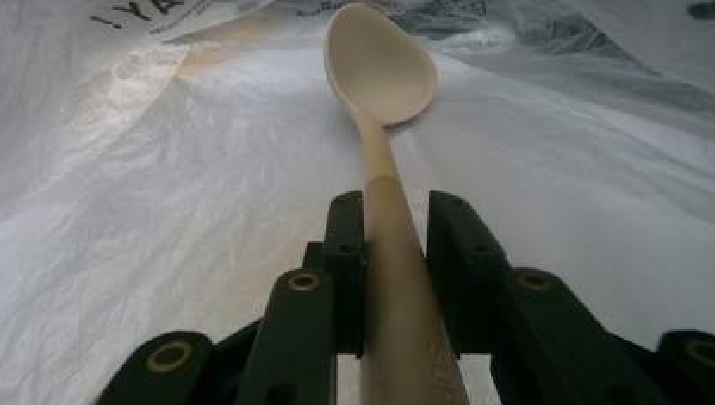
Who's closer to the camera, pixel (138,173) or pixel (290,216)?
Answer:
Pixel (290,216)
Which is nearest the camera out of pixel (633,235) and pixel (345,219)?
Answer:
Pixel (345,219)
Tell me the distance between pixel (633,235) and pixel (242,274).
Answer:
194mm
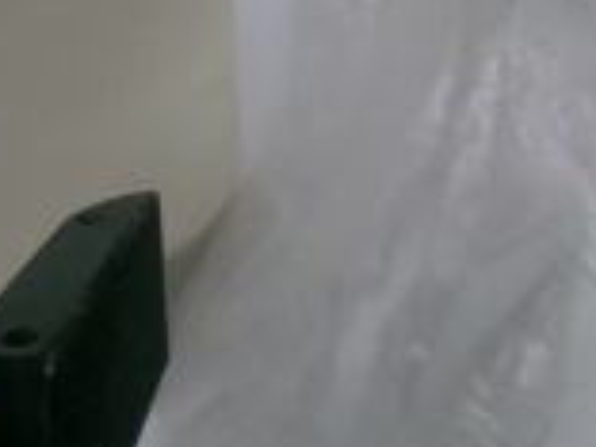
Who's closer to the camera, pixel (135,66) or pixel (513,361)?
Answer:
Pixel (135,66)
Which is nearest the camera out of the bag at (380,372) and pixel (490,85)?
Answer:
The bag at (380,372)
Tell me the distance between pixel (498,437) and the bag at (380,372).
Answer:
25mm
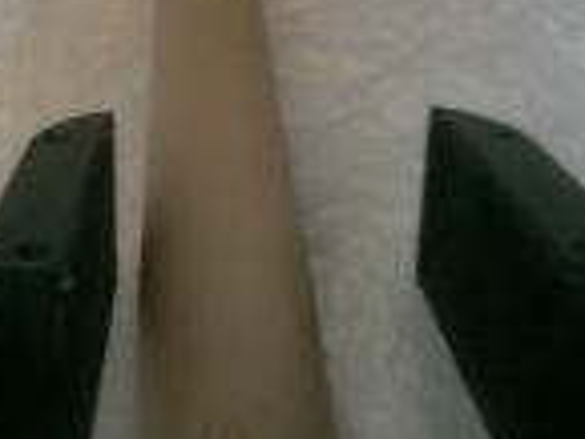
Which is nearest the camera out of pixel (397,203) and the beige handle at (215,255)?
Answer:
The beige handle at (215,255)
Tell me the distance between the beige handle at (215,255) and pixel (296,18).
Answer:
95mm
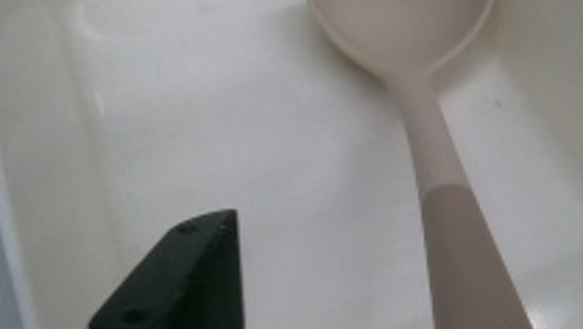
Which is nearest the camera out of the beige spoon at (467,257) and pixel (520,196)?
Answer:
The beige spoon at (467,257)
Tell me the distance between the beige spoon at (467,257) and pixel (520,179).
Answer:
132mm
